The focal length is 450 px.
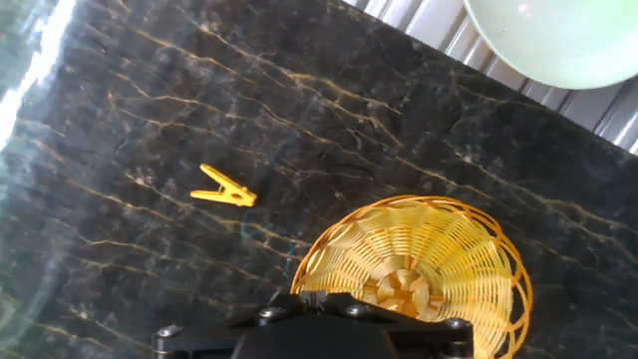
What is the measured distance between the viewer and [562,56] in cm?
35.0

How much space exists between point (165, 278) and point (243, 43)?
22.4 cm

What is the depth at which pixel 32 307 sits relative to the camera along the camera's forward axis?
1.371 ft

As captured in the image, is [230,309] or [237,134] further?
[230,309]

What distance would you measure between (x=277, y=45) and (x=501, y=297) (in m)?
0.301

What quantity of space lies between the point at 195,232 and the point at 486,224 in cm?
26.3

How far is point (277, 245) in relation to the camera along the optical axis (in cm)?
41.6

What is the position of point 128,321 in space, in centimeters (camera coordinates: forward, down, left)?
(42.5, 13.8, 18.2)

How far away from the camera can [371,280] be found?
414 mm

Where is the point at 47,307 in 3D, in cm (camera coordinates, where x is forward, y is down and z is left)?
(41.9, 12.3, 25.4)

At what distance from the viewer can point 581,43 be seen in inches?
13.89

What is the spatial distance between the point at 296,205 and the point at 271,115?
3.34 inches

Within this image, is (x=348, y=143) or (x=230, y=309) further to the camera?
(x=230, y=309)

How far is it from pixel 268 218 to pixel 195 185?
0.071 m

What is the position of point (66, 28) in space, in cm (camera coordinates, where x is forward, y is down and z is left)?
(36.9, -12.0, 20.9)

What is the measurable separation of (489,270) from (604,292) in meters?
0.132

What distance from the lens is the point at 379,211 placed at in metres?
0.381

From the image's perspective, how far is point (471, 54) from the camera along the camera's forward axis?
39.0cm

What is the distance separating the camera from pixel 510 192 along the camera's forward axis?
41.7 cm

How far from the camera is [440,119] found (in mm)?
399
